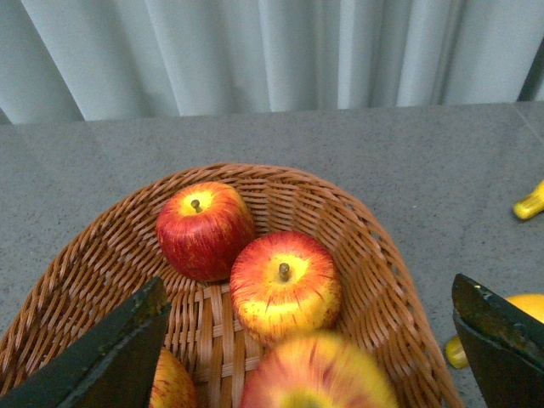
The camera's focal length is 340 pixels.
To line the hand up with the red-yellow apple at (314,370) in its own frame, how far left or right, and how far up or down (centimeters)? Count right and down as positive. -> (1.0, 6.2)
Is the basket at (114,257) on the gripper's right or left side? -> left
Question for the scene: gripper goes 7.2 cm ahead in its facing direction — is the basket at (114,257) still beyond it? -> yes
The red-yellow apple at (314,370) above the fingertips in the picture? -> no
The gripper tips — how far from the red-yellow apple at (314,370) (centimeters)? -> 6.4
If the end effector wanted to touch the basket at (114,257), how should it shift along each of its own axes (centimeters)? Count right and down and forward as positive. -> (-13.2, 9.6, 13.4)
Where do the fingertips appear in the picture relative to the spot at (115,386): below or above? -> above
